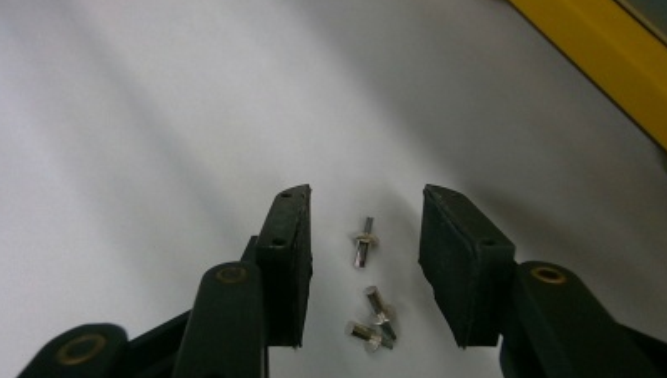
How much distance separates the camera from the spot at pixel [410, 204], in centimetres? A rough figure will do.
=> 12 cm
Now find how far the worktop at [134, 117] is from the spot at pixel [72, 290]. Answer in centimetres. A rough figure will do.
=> 7 cm
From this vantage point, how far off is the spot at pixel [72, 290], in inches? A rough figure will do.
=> 5 in
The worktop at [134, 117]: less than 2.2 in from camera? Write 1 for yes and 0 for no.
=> 0
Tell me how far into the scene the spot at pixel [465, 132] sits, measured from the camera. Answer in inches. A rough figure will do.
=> 5 in
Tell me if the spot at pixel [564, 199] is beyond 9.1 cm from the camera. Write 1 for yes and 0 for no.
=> 1
